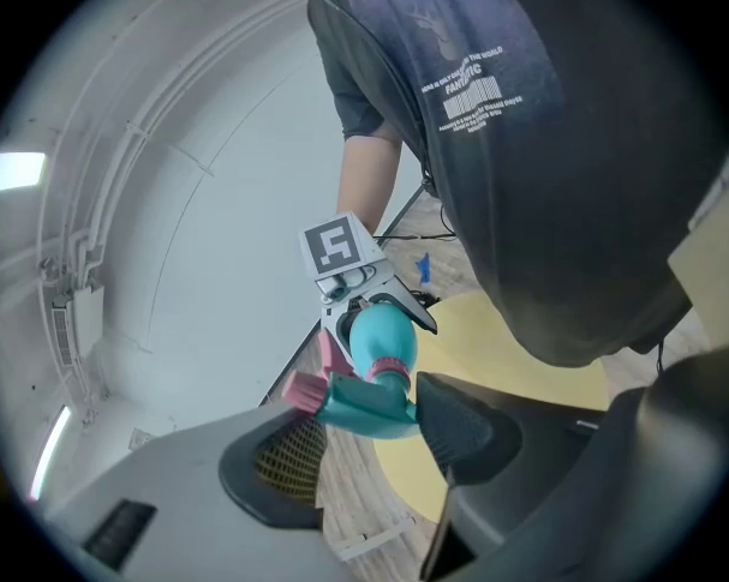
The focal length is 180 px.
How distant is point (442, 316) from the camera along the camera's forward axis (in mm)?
587

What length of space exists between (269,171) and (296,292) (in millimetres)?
1828

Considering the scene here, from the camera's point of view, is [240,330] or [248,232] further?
[240,330]

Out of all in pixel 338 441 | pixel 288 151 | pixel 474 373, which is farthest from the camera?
pixel 288 151

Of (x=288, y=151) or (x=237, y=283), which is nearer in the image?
(x=288, y=151)

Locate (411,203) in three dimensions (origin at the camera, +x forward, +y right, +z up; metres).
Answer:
(2.870, 0.796, 1.515)

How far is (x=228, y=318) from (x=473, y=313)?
3.278 metres

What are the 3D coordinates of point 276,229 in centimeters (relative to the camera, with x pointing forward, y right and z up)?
(236.2, -124.4, 86.8)

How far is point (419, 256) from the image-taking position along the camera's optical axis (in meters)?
2.178

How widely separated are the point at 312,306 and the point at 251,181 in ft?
6.962

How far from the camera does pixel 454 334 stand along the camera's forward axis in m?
0.528

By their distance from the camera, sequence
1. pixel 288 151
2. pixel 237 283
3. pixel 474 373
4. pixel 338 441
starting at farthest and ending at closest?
1. pixel 237 283
2. pixel 288 151
3. pixel 338 441
4. pixel 474 373

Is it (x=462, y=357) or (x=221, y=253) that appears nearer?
(x=462, y=357)

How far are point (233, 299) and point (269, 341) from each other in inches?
39.22

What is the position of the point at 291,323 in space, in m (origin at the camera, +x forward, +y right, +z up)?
(3.036, -1.290, -0.568)

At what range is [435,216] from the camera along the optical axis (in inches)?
90.71

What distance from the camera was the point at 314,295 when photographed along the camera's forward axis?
3005mm

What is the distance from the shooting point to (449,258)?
1.827 meters

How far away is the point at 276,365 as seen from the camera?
10.715 ft

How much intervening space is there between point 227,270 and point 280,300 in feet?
3.043

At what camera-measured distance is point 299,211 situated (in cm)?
238.7

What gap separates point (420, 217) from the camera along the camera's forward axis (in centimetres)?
253.6

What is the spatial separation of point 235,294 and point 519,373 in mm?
3176
